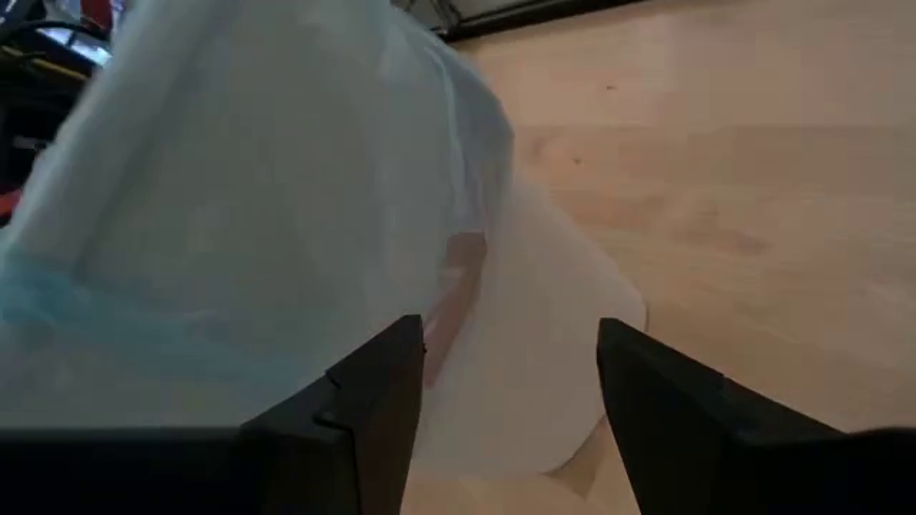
Q1. Say whether the overhang located at [216, 188] is less than 0.05 m from the pincer tips. Write 1 for yes and 0 for no.
A1. 0

